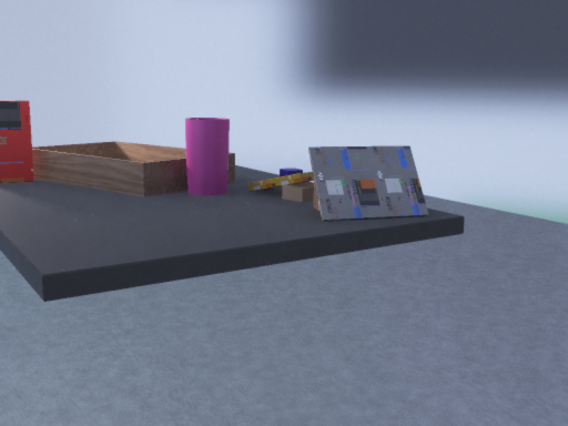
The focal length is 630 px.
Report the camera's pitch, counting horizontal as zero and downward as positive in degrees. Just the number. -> 11
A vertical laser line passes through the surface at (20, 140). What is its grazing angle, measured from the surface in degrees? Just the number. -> 0
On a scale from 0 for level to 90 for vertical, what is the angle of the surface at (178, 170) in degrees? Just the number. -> 90
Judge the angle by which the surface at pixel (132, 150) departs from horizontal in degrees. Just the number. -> 90
